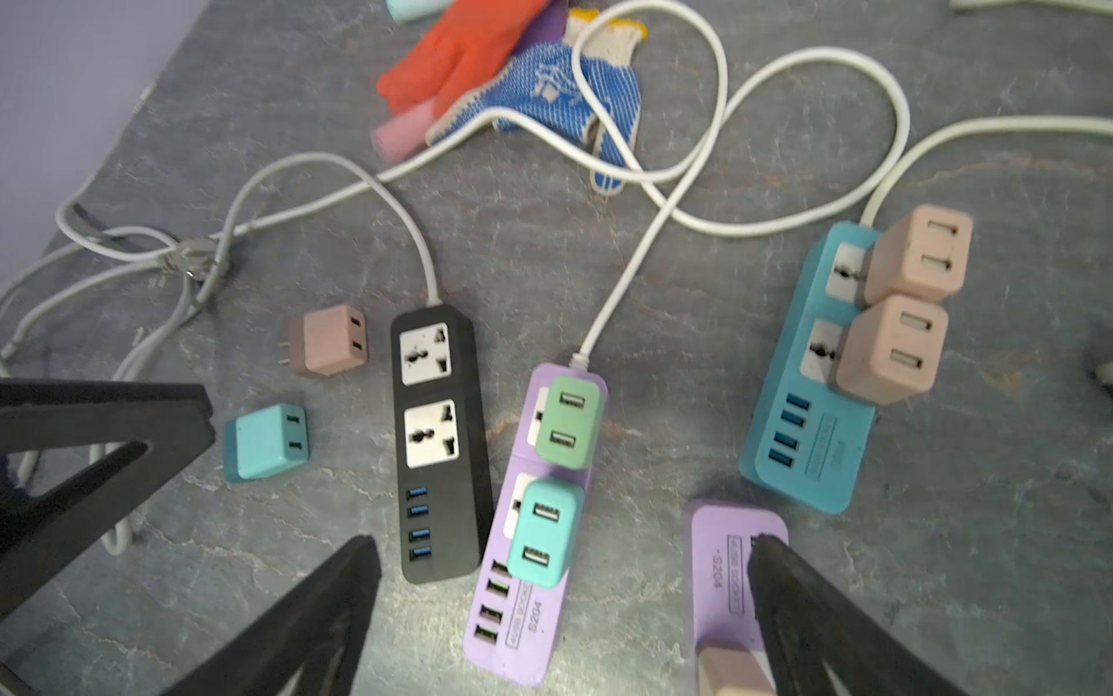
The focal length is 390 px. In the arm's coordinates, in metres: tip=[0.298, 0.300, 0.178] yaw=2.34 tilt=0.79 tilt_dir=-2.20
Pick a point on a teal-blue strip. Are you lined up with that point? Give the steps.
Teal-blue strip: pixel (807, 459)
Going straight down, the gripper lands at: (602, 503)
Gap right in the image ≈ 0.113 m
Gap up in the image ≈ 0.024 m
Image right, in the arm's axes = (cos(yaw), sin(yaw)) = (cos(2.34), sin(2.34)) = (-0.696, 0.718)
Image up, in the arm's axes = (-sin(yaw), cos(yaw)) = (-0.718, -0.696)
Move = gap right · image right + gap up · image up = 0.113 · (-0.696, 0.718) + 0.024 · (-0.718, -0.696) = (-0.096, 0.064) m
New position = tip + move = (0.298, 0.300) + (-0.096, 0.064) = (0.202, 0.364) m
Length of the move = √((-0.096)² + 0.064²) = 0.115 m
Lined up (within 0.02 m)? 0.115 ≥ 0.02, so no
